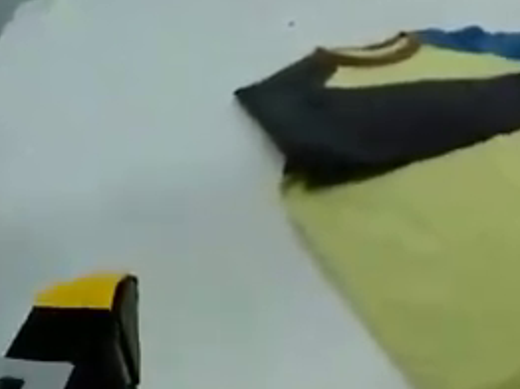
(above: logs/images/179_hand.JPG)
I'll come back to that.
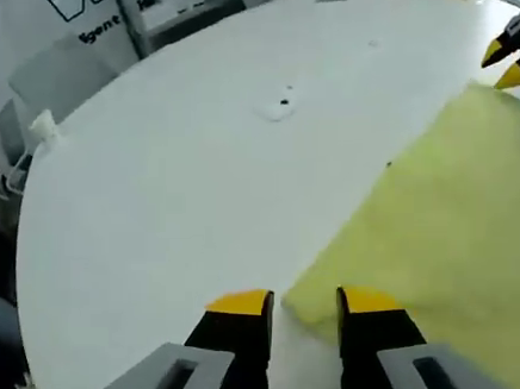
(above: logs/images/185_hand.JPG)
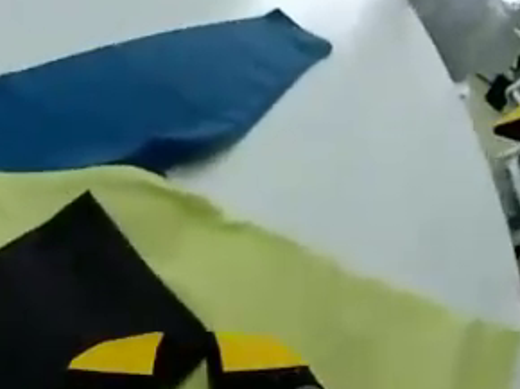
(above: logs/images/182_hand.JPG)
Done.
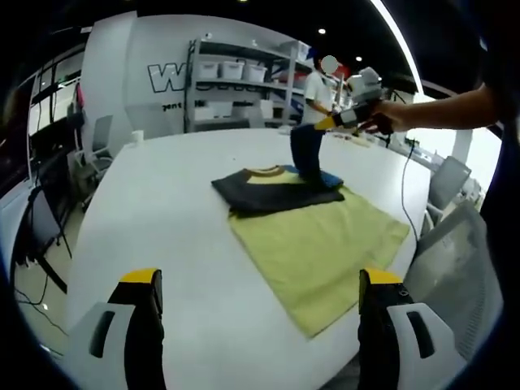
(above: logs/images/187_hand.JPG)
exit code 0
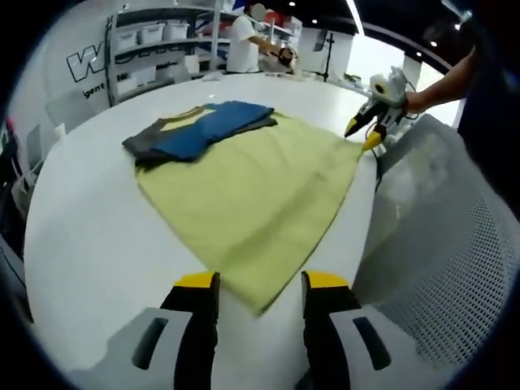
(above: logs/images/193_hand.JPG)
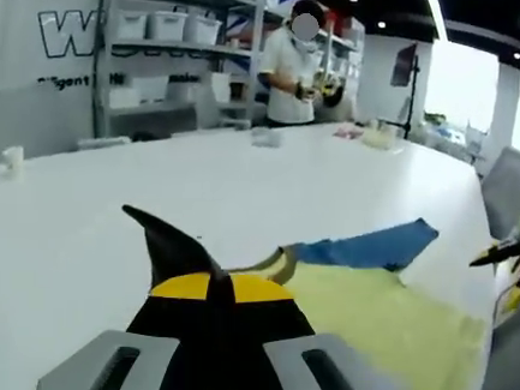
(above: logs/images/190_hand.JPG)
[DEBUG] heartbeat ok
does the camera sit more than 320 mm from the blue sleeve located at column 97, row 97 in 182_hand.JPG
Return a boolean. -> false
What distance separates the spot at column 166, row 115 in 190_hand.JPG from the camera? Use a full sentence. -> The depth of the spot at column 166, row 115 in 190_hand.JPG is 2455 mm.
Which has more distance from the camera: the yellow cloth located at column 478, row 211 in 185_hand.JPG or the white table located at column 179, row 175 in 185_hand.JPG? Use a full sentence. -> Between the white table located at column 179, row 175 in 185_hand.JPG and the yellow cloth located at column 478, row 211 in 185_hand.JPG, the one lying at greater depth is the white table.
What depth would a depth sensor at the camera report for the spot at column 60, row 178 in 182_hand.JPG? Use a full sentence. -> The picture puts the spot at column 60, row 178 in 182_hand.JPG at a depth of 160 mm.
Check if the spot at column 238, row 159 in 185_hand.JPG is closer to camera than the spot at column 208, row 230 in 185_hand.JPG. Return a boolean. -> false
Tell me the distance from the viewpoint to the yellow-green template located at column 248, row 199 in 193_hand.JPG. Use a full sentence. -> Measured from the camera, the yellow-green template located at column 248, row 199 in 193_hand.JPG is 191 mm away.
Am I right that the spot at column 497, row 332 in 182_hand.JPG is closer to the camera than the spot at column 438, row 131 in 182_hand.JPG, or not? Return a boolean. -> true
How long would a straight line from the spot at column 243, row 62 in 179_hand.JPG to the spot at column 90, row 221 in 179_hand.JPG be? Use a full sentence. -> The segment joining the spot at column 243, row 62 in 179_hand.JPG and the spot at column 90, row 221 in 179_hand.JPG has a length of 260 mm.
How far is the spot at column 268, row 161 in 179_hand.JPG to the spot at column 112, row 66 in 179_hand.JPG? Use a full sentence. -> Measured point to point, the spot at column 268, row 161 in 179_hand.JPG and the spot at column 112, row 66 in 179_hand.JPG are 293 mm apart.
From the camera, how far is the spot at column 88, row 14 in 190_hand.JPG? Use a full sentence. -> The spot at column 88, row 14 in 190_hand.JPG appears at a camera distance of 1491 mm.
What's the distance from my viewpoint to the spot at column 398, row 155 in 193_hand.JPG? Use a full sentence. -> The spot at column 398, row 155 in 193_hand.JPG appears at a camera distance of 268 mm.
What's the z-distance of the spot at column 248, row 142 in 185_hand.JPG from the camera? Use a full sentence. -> From where the picture was taken, the spot at column 248, row 142 in 185_hand.JPG is about 263 mm away.
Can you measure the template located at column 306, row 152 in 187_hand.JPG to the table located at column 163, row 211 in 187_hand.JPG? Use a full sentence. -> The actual distance between the template located at column 306, row 152 in 187_hand.JPG and the table located at column 163, row 211 in 187_hand.JPG is close to 350 mm.
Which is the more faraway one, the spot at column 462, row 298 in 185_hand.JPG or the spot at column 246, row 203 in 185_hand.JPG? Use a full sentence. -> Between the spot at column 462, row 298 in 185_hand.JPG and the spot at column 246, row 203 in 185_hand.JPG, the more distant from the lens is the spot at column 246, row 203 in 185_hand.JPG.
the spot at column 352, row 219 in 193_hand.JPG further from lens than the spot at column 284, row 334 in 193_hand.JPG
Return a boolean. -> true
